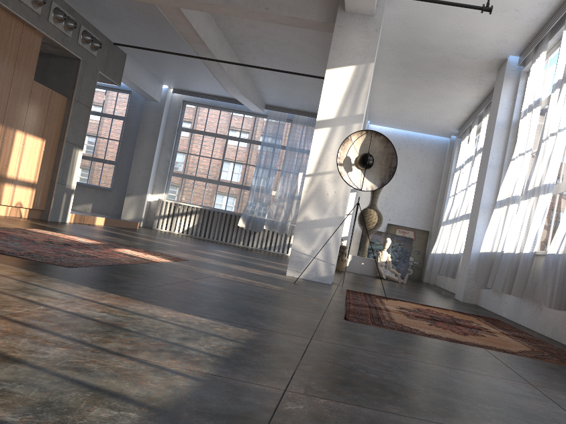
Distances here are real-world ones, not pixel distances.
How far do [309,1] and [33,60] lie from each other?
413 centimetres

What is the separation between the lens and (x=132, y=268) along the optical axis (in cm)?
486

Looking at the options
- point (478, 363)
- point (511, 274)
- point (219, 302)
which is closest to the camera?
point (478, 363)

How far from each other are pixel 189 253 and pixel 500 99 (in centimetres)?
545

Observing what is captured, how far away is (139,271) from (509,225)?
5.15m

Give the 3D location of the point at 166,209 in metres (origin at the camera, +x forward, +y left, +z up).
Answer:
(16.67, 3.23, 0.06)

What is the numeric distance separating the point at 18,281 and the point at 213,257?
529 centimetres

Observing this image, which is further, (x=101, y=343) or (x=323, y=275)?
(x=323, y=275)

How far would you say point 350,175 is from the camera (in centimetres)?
707

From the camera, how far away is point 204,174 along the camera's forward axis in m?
16.9

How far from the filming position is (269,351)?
96.8 inches

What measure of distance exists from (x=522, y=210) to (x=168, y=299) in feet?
17.1

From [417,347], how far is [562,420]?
1.24m

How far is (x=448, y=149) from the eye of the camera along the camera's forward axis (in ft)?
52.1

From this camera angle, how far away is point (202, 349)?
228 cm

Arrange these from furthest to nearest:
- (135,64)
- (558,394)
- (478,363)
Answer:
(135,64), (478,363), (558,394)

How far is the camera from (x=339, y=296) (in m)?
5.93

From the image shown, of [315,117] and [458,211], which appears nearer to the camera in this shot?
[458,211]

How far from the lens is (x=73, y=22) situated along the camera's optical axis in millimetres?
9326

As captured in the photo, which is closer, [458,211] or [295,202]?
[458,211]

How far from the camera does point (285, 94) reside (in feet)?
48.9

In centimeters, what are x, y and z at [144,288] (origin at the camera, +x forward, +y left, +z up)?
(372, 86, -48)

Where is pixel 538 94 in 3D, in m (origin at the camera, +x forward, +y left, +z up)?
(7.92, -3.46, 1.59)
